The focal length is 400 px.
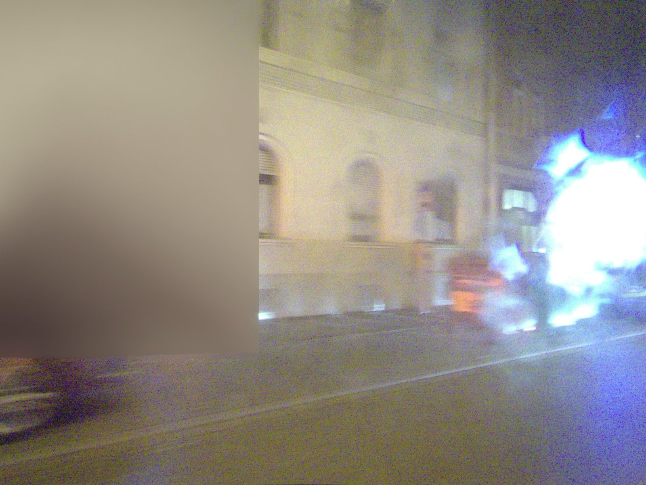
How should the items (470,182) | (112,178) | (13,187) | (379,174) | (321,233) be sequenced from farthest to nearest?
1. (470,182)
2. (379,174)
3. (321,233)
4. (112,178)
5. (13,187)

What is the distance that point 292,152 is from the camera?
28.4 feet

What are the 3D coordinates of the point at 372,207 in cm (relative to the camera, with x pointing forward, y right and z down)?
(1024, 126, -86)

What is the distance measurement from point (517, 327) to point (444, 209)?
590 centimetres

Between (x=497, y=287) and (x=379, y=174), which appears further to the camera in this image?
(x=379, y=174)

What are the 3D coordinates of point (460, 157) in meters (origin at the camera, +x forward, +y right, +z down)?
(11.67, 3.95, -2.37)

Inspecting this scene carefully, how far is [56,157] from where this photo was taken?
6258mm

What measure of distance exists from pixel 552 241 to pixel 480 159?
174 inches

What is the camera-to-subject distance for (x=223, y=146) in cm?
780

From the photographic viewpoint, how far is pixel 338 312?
910 centimetres

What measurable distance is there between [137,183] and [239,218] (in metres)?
2.17

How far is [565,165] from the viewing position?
1485 cm

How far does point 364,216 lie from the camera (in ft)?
33.1

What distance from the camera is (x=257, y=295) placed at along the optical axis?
8.08 meters

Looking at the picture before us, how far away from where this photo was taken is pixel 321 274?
8.94 meters

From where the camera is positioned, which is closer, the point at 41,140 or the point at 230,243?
the point at 41,140

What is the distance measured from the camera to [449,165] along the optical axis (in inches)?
451

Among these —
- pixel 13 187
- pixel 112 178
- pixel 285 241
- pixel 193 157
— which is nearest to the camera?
pixel 13 187

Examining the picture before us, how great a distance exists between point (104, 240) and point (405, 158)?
23.8 ft

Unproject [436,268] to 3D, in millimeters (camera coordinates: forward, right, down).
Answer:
(10952, 3089, 681)

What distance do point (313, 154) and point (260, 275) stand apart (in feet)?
9.36

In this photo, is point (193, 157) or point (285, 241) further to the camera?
point (285, 241)

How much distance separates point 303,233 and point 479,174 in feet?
20.9
